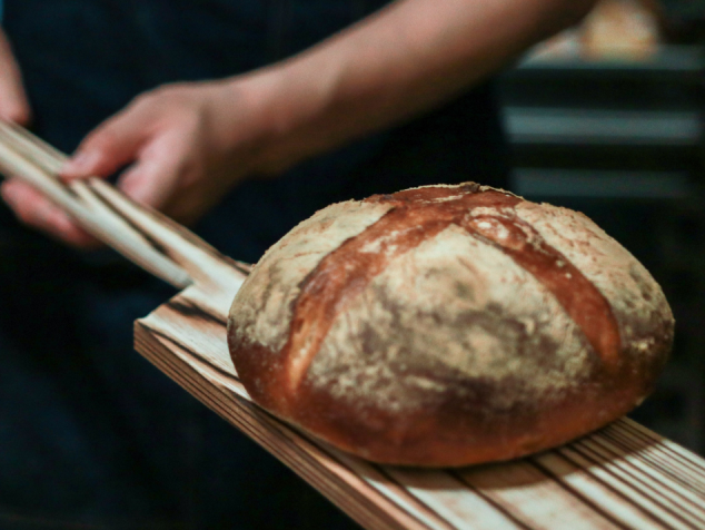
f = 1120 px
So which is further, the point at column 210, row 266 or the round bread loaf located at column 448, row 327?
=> the point at column 210, row 266
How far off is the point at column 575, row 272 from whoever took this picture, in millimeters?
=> 612mm
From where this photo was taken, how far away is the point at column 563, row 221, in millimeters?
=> 638mm
